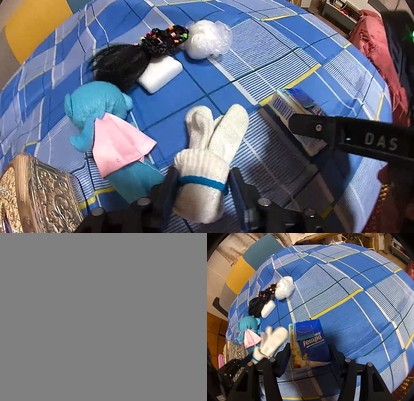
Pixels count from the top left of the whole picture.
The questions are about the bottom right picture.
Range to the point at (257,326)? Measure in cm. Reply in plain English.
Approximately 23.2 cm.

If I'm looking through this camera, how far away is the blue Tempo tissue pack @ (309,342)? Measure in cm. Reply in plain English.
Depth: 10.7 cm.

Tell me the distance from the viewpoint to the gloves @ (271,340). Measure in cm. Reply in plain English.
I'd estimate 16.4 cm.

